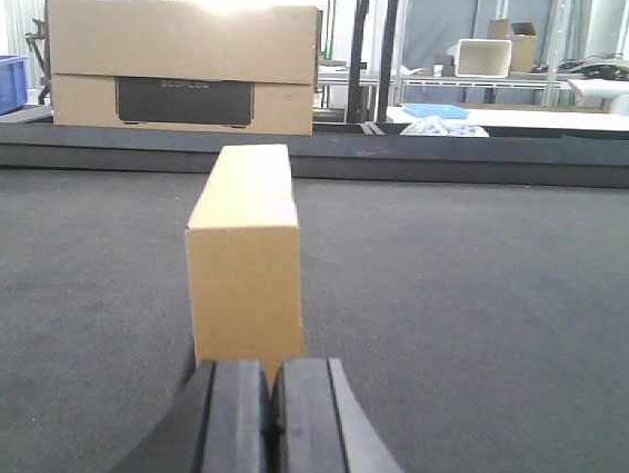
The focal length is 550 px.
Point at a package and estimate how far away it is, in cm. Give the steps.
Position in the image: (242, 235)
Endpoints: (187, 268), (299, 264)
Apparent size = √((299 - 187)² + (268 - 264)²) = 112 px
Real size ≈ 4.8 cm
Depth = focal length × real size / apparent size = 550 × 4.8 / 112 = 23.6 cm
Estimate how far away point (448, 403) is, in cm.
37.6
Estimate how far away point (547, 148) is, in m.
0.955
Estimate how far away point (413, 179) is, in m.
0.982
